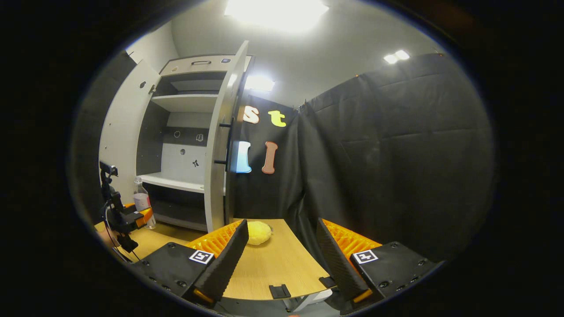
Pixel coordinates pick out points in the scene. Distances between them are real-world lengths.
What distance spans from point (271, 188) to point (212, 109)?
96.5 cm

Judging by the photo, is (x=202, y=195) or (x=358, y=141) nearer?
(x=202, y=195)

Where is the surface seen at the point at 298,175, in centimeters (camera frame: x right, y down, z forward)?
(17.5, 16.6, 142.0)

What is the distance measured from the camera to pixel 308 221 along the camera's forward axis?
119.4 centimetres

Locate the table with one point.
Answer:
[273, 269]

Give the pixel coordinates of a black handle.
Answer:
(228,143)

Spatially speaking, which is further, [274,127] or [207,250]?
[274,127]

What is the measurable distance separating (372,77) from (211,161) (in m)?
1.130

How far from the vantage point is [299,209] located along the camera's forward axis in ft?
4.471

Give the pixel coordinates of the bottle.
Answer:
(142, 202)

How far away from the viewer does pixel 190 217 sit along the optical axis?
0.541m

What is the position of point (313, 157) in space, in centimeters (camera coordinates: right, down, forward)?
(29.3, -4.5, 129.0)

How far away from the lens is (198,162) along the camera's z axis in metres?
0.752

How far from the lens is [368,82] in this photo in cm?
71.9

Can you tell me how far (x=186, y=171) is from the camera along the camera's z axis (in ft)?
2.396

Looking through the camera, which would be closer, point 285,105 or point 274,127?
point 274,127

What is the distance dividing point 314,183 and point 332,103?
836 mm

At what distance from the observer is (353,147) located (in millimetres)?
896

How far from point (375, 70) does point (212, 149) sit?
1152mm

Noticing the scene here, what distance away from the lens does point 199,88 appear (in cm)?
66.8
